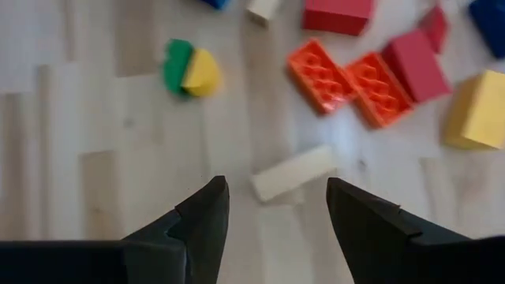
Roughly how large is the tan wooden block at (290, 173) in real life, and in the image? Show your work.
Real size: about 7.7 cm
Endpoints: (254, 190), (333, 155)
Size in the image = sqrt((333 - 254)^2 + (190 - 155)^2) = 86 px
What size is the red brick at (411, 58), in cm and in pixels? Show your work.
Real size: about 6.1 cm
Endpoints: (399, 36), (433, 99)
Size in the image = sqrt((433 - 399)^2 + (99 - 36)^2) = 72 px
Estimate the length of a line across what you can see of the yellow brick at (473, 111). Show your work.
Real size: about 6.3 cm
Endpoints: (473, 76), (473, 149)
Size in the image = 149 - 76 = 73 px
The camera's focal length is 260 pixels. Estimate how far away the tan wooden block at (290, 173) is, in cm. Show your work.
Distance = focal length * real size / size in the image = 260 * 7.7 / 86 = 23.3 cm
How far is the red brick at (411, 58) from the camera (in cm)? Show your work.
Distance = focal length * real size / size in the image = 260 * 6.1 / 72 = 22.0 cm
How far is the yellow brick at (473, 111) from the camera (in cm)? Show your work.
Distance = focal length * real size / size in the image = 260 * 6.3 / 73 = 22.4 cm
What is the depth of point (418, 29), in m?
0.22
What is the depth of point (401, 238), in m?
0.06
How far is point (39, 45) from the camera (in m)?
0.28
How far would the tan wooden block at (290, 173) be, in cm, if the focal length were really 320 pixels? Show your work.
Distance = focal length * real size / size in the image = 320 * 7.7 / 86 = 28.7 cm
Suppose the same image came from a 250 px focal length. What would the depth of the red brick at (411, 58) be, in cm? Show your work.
Distance = focal length * real size / size in the image = 250 * 6.1 / 72 = 21.2 cm
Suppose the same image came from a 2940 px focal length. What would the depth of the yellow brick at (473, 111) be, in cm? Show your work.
Distance = focal length * real size / size in the image = 2940 * 6.3 / 73 = 253.7 cm
